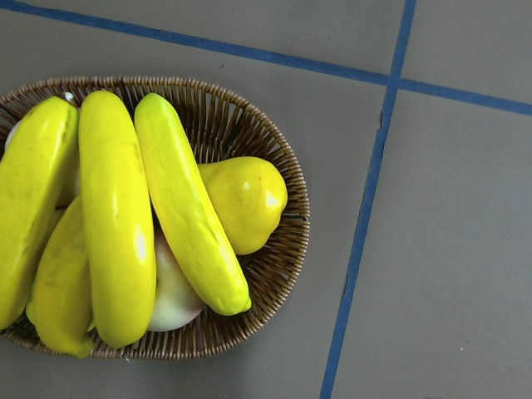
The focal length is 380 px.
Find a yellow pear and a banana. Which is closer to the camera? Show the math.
Yellow pear: at (246, 187), depth ≈ 28.0 cm
Banana: at (191, 224), depth ≈ 25.2 cm
Compare the depths: 25.2 < 28.0
Closer to the camera: banana
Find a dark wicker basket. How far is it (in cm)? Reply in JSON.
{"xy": [226, 126], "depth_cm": 34.1}
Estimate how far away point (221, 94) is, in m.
0.32
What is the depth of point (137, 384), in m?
0.36
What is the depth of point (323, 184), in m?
0.35
